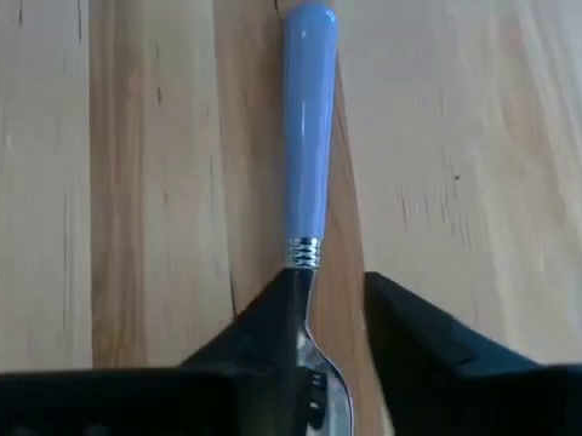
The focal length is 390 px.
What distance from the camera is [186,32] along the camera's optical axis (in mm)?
140

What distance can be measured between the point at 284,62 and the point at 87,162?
7.5cm

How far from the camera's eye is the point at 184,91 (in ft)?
0.448

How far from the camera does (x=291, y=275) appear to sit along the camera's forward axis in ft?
0.328

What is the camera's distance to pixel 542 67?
14.1 cm

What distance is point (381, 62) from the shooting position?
0.140m

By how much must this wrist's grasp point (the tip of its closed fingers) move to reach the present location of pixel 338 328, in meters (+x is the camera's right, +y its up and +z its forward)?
(0.001, -0.017, 0.016)

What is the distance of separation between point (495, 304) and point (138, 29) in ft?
0.508

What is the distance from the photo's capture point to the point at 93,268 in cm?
12.6

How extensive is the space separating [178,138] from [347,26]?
0.240ft

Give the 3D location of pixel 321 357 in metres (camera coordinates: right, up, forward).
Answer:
(0.010, -0.043, 0.121)

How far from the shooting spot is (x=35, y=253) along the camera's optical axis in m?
0.127

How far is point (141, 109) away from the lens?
0.135m

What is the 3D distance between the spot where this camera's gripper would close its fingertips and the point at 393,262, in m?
0.028

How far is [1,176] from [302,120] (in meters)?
0.101

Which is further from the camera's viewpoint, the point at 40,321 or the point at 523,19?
the point at 523,19

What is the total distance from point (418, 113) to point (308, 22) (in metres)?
0.049

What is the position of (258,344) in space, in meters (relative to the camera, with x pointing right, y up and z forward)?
(-0.005, -0.021, 0.064)

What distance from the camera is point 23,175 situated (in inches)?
5.16

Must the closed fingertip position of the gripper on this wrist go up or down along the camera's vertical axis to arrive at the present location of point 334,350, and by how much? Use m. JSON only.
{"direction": "down", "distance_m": 0.023}

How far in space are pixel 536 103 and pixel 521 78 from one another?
0.035ft

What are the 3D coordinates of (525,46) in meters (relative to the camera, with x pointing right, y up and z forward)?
(0.087, 0.064, 0.142)

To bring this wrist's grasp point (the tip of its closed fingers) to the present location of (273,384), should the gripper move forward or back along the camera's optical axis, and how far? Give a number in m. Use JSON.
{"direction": "back", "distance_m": 0.053}
